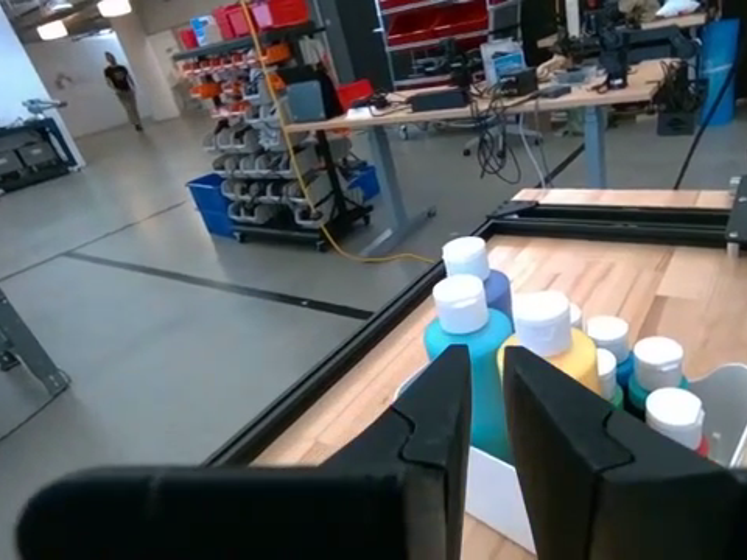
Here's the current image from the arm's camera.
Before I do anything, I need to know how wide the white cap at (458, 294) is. 1.0 inches
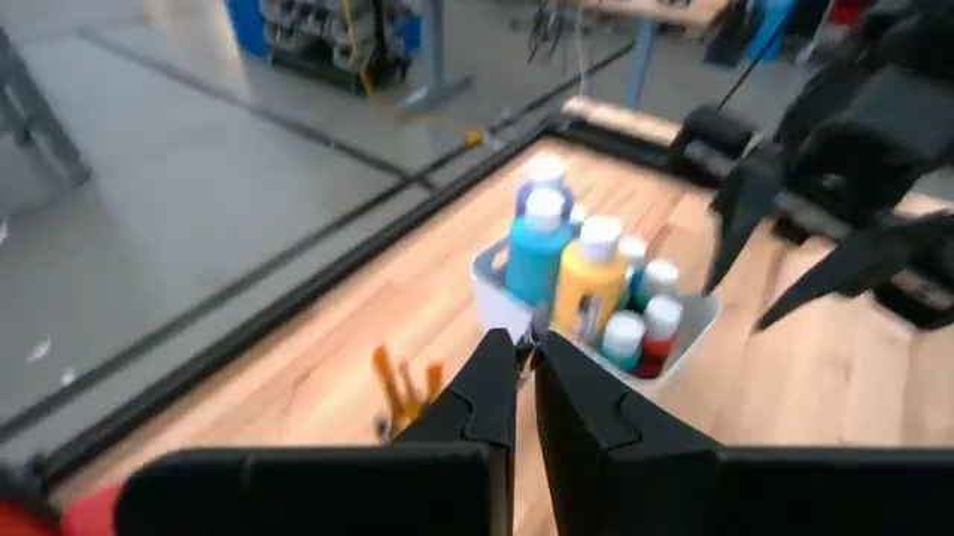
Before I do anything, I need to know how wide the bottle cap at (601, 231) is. 1.0 inches
